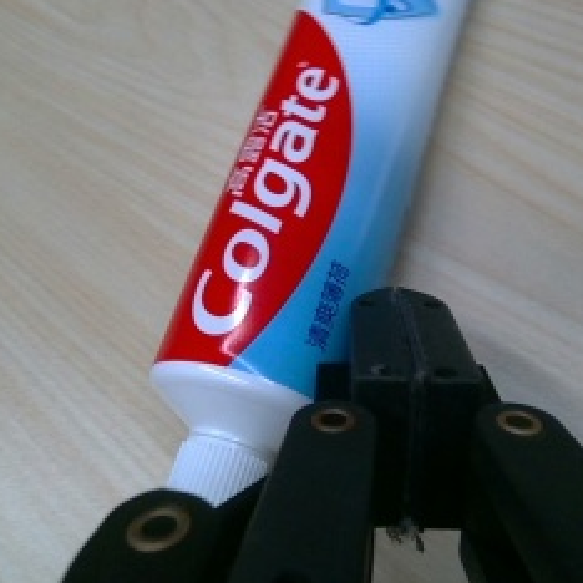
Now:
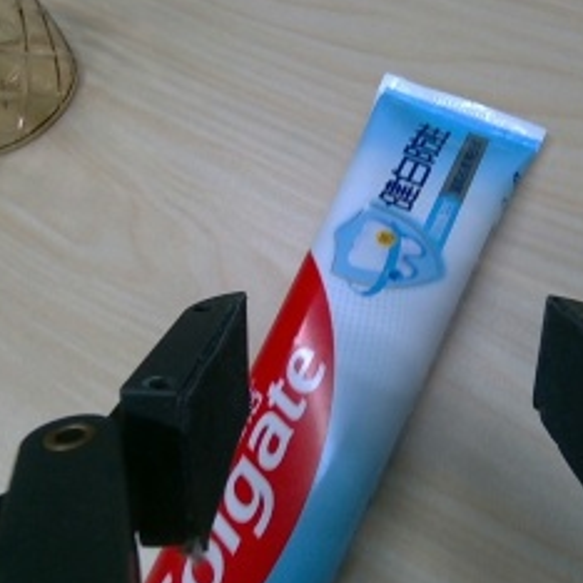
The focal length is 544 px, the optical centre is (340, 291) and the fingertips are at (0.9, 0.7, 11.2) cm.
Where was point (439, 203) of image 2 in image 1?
out of view
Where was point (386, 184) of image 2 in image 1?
out of view
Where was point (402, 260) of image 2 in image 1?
out of view
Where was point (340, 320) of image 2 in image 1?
[343, 44]
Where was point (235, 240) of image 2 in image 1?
[242, 25]
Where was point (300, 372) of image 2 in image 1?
[312, 86]
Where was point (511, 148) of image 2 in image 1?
out of view
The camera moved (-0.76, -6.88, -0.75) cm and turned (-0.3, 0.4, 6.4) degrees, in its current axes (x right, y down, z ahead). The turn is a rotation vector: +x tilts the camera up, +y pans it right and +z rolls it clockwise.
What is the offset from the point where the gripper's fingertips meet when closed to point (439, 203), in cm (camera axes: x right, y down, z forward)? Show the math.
Match in image 1: out of view, so can't triangulate
Depth by eye ≈ 16.1 cm
Right of the camera = (x - centre x) · depth / focal length = (439 - 340) · 16.1 / 544 = 2.9 cm
Down from the camera = (y - centre y) · depth / focal length = (203 - 291) · 16.1 / 544 = -2.6 cm
Offset = (right, down, depth) - fingertips = (2.9, -2.6, 16.1) - (0.9, 0.7, 11.2) = (2.0, -3.3, 4.9) cm
Between the fingers? no
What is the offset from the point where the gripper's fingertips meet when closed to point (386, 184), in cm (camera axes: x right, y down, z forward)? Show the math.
Match in image 1: out of view, so can't triangulate
Depth by eye ≈ 16.3 cm
Right of the camera = (x - centre x) · depth / focal length = (386 - 340) · 16.3 / 544 = 1.4 cm
Down from the camera = (y - centre y) · depth / focal length = (184 - 291) · 16.3 / 544 = -3.2 cm
Offset = (right, down, depth) - fingertips = (1.4, -3.2, 16.3) - (0.9, 0.7, 11.2) = (0.5, -3.9, 5.1) cm
Between the fingers? no
